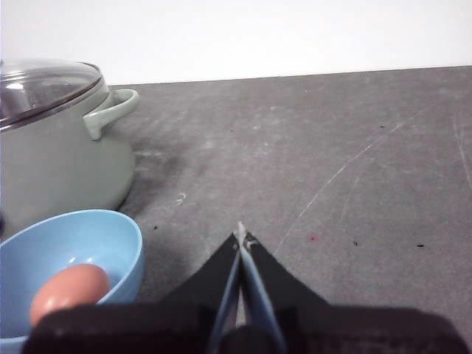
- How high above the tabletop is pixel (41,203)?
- 71 millimetres
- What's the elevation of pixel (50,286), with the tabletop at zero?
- 41 millimetres
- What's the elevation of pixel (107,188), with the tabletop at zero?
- 47 millimetres
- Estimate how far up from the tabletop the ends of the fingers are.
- 128 millimetres
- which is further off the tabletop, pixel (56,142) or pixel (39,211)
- pixel (56,142)
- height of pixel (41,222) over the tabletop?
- 62 millimetres
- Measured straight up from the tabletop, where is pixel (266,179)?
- 0 millimetres
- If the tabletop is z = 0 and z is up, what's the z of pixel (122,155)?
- 65 millimetres
